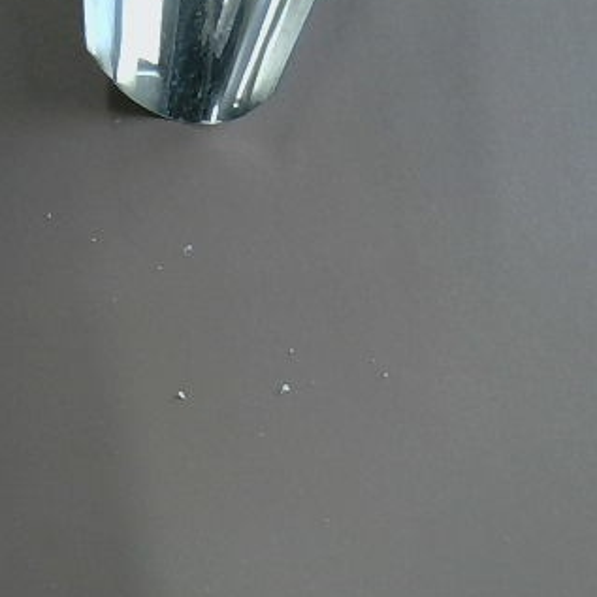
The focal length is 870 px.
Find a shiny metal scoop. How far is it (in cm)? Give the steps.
Position in the image: (204, 8)
Edge pixels: (83, 17), (306, 17)
Span in the image = 306 − 83 = 223 px
Physical span ≈ 7.7 cm
Depth = focal length × physical span ÷ span in the image = 870 × 7.7 ÷ 223 = 30.0 cm
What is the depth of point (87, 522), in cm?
33.3
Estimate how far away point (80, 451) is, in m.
0.331
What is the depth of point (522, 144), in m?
0.325
